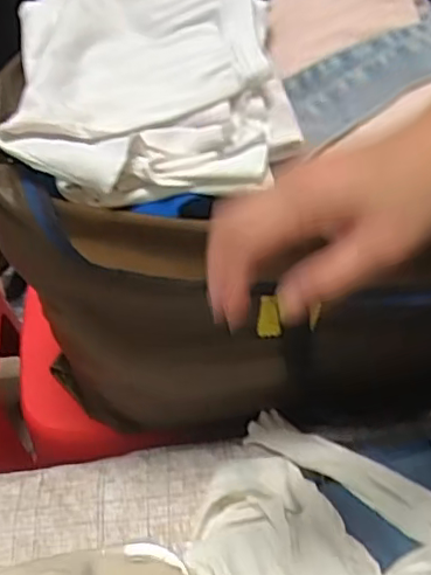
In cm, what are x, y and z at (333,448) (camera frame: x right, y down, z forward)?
(12.4, 17.1, 68.5)

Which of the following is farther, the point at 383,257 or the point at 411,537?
the point at 411,537

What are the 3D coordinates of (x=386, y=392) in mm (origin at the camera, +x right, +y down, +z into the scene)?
(173, 109, 672)

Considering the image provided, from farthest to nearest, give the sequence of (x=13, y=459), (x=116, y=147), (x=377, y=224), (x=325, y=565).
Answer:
1. (x=13, y=459)
2. (x=325, y=565)
3. (x=116, y=147)
4. (x=377, y=224)

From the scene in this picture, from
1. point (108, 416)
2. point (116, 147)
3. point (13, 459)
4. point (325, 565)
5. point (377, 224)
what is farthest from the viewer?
point (13, 459)

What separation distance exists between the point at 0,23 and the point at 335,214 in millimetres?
1298

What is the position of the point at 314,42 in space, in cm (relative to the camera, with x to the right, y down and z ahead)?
(8.0, -19.4, 58.5)

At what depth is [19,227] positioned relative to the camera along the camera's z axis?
51.9cm

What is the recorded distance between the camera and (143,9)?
1.902 ft

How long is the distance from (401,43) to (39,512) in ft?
1.862

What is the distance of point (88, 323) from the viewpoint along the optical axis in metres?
0.584

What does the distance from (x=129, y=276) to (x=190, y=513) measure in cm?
31.0

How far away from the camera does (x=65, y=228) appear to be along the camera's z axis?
50.8cm

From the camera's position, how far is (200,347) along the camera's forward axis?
2.018 feet

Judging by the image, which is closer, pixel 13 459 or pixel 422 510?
pixel 422 510

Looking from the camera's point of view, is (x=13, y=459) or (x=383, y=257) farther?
(x=13, y=459)

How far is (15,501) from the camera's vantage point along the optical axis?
2.322 feet

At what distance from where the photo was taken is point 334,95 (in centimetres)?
55.1

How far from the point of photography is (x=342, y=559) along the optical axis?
0.608 metres

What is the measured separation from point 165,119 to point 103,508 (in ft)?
1.360

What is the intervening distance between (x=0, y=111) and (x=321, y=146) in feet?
0.866

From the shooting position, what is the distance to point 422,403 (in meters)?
0.695

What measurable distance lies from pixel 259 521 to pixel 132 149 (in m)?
0.389
